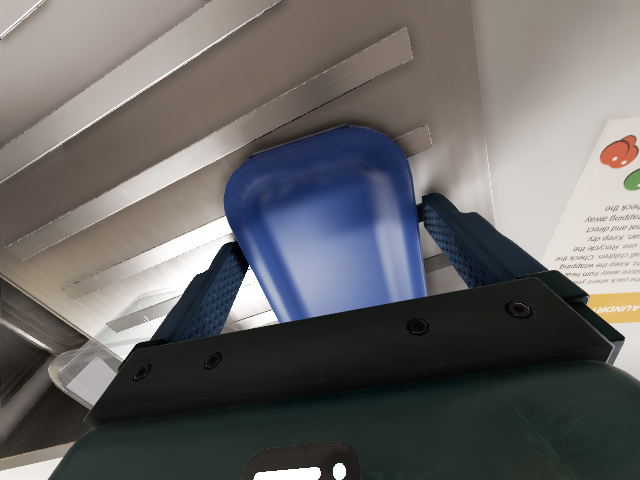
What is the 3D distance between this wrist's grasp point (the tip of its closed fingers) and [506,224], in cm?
10.8

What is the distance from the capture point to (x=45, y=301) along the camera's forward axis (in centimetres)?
19.2

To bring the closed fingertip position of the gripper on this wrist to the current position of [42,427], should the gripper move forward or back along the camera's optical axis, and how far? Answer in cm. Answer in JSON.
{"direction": "forward", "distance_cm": 22.2}

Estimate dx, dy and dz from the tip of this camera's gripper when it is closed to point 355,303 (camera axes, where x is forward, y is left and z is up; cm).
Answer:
(1.1, -1.8, -4.5)

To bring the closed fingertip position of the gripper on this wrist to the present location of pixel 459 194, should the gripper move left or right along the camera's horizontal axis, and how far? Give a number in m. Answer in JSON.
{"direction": "right", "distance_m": 0.073}

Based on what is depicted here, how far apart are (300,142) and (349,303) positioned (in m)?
0.102

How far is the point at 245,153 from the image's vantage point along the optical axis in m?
0.132

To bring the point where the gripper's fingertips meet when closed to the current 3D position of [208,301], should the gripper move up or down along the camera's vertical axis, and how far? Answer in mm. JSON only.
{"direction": "down", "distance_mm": 32}

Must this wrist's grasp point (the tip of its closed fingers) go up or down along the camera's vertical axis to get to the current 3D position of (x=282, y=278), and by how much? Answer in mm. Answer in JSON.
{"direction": "down", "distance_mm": 27}

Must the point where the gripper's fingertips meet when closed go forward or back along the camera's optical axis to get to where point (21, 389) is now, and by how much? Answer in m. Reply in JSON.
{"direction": "forward", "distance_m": 0.283}

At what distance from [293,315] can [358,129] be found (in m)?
0.117

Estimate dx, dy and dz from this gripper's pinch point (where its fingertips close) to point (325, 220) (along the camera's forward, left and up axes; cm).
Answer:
(-1.7, 0.2, 0.6)

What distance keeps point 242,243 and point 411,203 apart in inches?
3.61

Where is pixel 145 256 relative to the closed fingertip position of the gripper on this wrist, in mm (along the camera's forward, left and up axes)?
(13, 119, -15)

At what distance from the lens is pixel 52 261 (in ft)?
0.562

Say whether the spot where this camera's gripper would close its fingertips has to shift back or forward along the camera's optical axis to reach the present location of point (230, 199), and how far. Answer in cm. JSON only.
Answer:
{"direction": "back", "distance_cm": 2.5}

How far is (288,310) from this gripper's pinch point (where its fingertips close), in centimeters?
5.6

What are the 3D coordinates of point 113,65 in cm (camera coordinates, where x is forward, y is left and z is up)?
(11.3, 9.2, 7.8)

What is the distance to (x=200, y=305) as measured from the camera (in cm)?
11.0

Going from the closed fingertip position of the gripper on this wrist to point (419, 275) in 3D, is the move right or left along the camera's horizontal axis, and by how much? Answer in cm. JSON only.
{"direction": "right", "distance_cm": 5.3}
